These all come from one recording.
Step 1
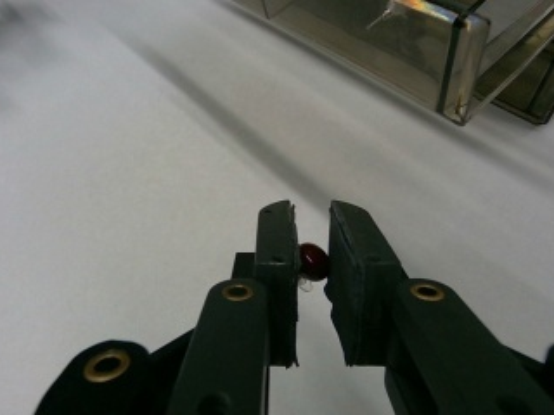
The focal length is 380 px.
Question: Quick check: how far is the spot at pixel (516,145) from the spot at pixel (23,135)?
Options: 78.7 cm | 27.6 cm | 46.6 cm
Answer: 27.6 cm

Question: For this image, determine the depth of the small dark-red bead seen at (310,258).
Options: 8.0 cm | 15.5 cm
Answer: 8.0 cm

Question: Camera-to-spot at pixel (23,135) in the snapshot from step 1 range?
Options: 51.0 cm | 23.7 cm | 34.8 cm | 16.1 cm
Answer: 23.7 cm

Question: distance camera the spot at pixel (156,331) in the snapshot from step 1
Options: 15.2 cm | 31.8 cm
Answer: 15.2 cm

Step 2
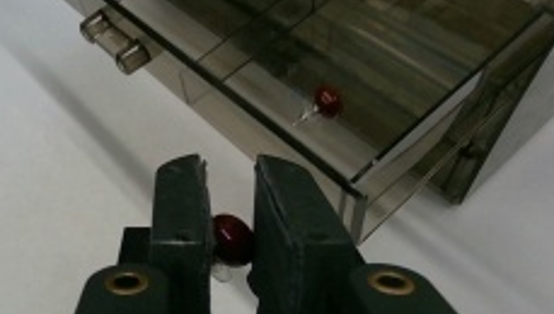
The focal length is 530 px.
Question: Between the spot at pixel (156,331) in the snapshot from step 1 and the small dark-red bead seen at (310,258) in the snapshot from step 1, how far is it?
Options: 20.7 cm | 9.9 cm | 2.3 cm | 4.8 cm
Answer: 9.9 cm

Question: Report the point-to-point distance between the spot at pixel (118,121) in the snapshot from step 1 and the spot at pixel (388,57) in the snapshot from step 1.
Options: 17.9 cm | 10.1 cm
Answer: 17.9 cm

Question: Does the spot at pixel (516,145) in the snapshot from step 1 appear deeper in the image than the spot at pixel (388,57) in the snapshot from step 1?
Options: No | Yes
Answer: Yes

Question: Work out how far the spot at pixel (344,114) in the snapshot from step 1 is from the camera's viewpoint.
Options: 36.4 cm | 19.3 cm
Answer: 19.3 cm

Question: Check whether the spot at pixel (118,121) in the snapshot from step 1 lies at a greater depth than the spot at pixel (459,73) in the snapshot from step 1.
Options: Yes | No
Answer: Yes

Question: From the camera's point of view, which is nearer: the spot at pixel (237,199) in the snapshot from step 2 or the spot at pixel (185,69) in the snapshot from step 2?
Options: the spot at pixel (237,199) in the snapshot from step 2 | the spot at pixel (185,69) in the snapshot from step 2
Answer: the spot at pixel (185,69) in the snapshot from step 2

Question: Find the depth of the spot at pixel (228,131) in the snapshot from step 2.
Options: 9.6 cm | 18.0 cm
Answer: 18.0 cm

